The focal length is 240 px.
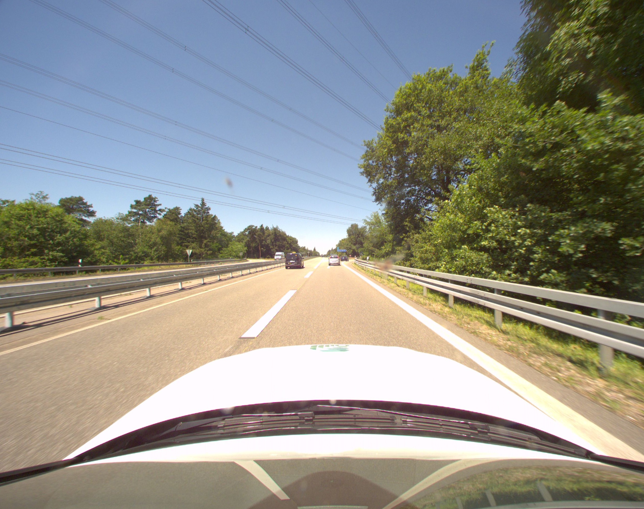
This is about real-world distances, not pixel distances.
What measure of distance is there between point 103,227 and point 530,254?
6288 cm

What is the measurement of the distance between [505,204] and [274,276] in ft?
48.2

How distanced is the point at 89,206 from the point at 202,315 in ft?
231

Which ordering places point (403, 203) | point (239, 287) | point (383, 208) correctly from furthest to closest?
point (403, 203) > point (383, 208) > point (239, 287)

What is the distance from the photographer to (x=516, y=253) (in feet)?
19.4

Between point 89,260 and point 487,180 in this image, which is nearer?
point 487,180

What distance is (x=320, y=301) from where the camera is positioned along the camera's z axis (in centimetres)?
789

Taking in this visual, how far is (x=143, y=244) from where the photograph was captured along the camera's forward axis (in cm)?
5572

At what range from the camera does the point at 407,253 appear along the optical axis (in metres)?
18.0

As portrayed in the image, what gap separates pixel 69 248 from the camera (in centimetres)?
3493

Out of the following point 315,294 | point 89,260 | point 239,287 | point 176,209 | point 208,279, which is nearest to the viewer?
point 315,294

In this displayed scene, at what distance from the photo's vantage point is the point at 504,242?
6969 mm

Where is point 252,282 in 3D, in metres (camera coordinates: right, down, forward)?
(-4.39, 1.71, 14.17)

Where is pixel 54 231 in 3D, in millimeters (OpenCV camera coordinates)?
(-39781, -3142, 35203)

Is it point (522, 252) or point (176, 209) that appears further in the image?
point (176, 209)

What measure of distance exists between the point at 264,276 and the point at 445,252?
12695 millimetres

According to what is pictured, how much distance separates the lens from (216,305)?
763 centimetres

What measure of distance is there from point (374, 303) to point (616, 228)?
5.54 meters

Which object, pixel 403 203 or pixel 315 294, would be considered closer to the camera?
pixel 315 294

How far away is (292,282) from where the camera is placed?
1379 centimetres

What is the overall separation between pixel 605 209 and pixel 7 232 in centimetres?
5361

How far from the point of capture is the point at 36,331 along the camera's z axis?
5128mm

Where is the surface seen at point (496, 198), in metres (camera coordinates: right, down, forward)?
(5.53, -1.74, 7.86)
